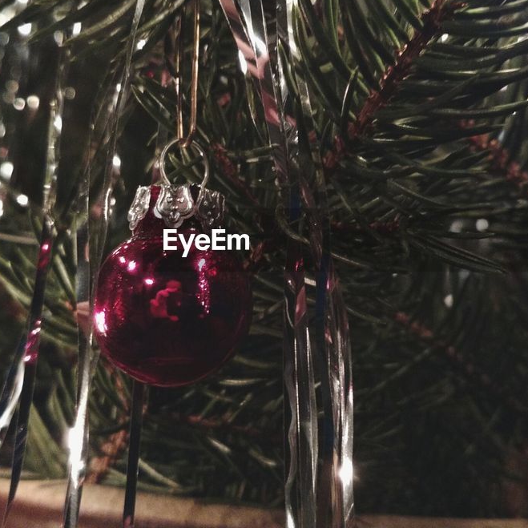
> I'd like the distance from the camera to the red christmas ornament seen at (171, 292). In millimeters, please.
approximately 159 mm
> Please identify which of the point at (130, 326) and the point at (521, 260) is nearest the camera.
the point at (130, 326)
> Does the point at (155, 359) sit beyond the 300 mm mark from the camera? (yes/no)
no
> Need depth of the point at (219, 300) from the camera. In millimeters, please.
approximately 159 mm
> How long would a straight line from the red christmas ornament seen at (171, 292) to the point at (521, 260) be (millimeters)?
approximately 99 mm
